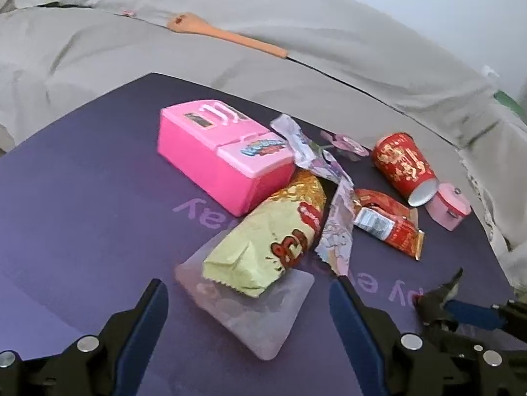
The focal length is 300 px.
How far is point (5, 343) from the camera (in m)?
0.108
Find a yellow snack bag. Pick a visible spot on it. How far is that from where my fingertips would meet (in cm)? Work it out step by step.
Where the fingertips would meet: at (246, 289), depth ≈ 13.1 cm
Yellow snack bag: at (274, 240), depth ≈ 18.3 cm
Ahead = object depth - fingertip depth = 18.3 - 13.1 = 5.2 cm
Right of the fingertips ≈ 1.7 cm
Down from the fingertips ≈ -1.6 cm
Straight-line distance = √(ahead² + right² + down²) = √(5.2² + 1.7² + (-1.6)²) = 5.7 cm
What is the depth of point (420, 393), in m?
0.051
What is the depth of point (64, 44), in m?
0.600
